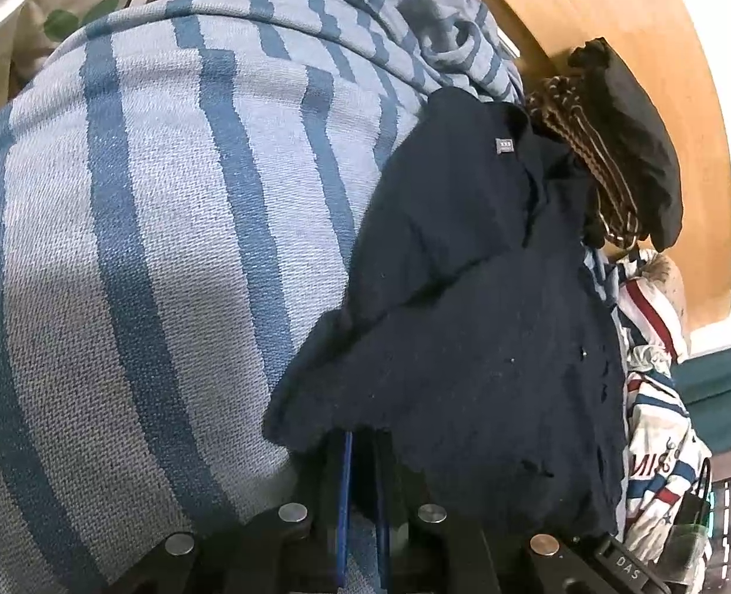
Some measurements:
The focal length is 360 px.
Q: Estimate depth: the blue-striped blanket at (118, 251).
A: approximately 82 mm
Q: Estimate depth: the spot at pixel (271, 179).
A: approximately 122 mm
Q: Estimate depth: the spot at pixel (452, 63).
A: approximately 249 mm
Q: Estimate depth: the spot at pixel (398, 551).
A: approximately 61 mm
Q: Estimate depth: the spot at pixel (309, 457).
A: approximately 103 mm
